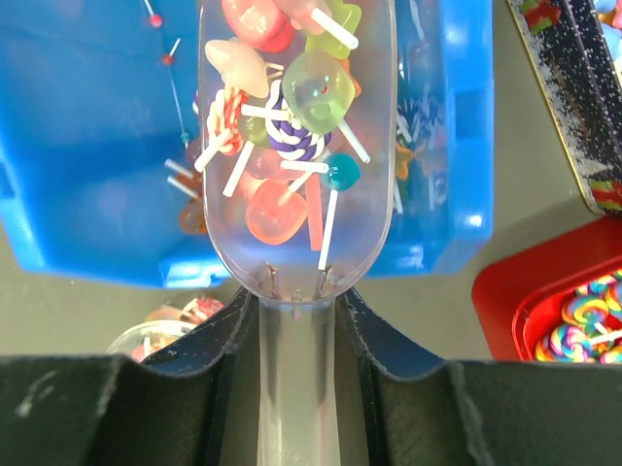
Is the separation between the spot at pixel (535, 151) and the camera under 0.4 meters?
yes
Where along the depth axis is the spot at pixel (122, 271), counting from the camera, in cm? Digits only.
16.3
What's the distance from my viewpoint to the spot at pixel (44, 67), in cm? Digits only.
13.2
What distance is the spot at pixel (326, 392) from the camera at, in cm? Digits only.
12.4
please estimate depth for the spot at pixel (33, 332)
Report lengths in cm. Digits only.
25.8
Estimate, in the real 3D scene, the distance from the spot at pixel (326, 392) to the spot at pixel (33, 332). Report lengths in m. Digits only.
0.237
